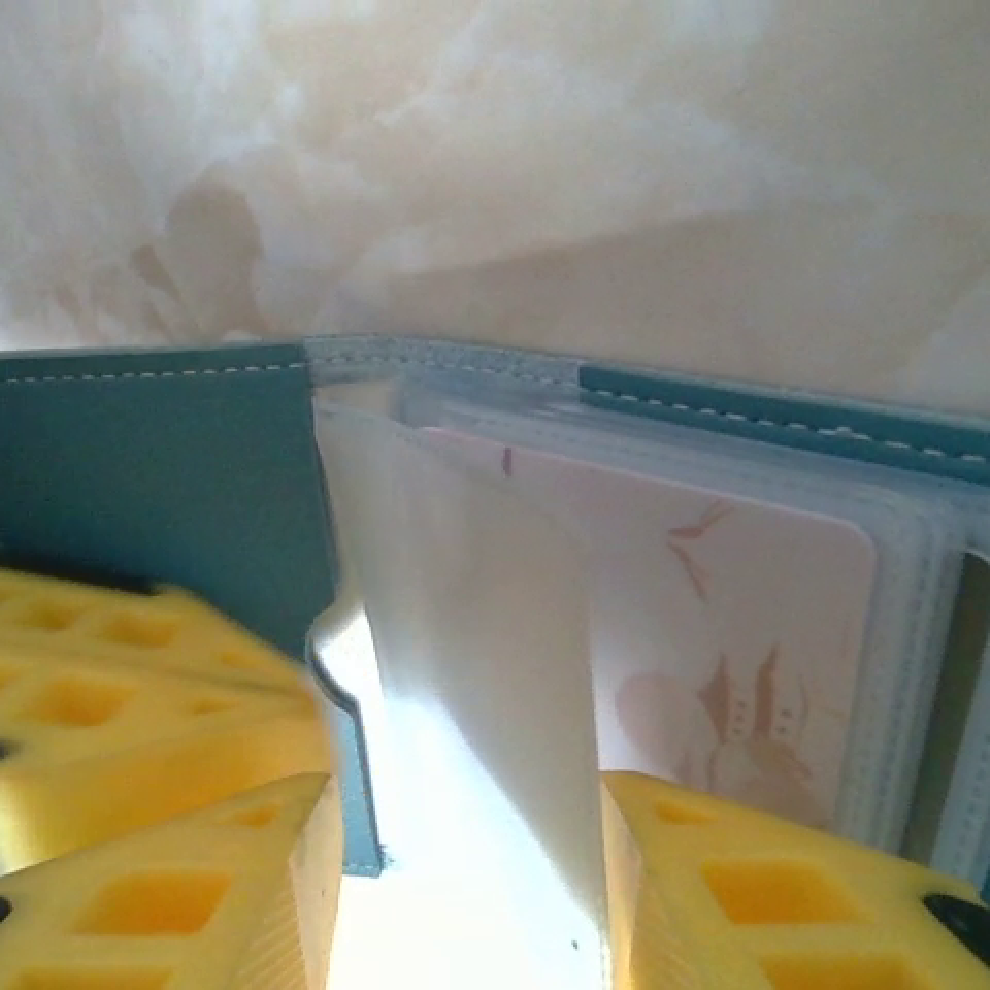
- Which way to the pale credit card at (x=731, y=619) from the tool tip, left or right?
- I'd say right.
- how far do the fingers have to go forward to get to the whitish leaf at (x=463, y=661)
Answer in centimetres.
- About 2.1 centimetres, forward only.
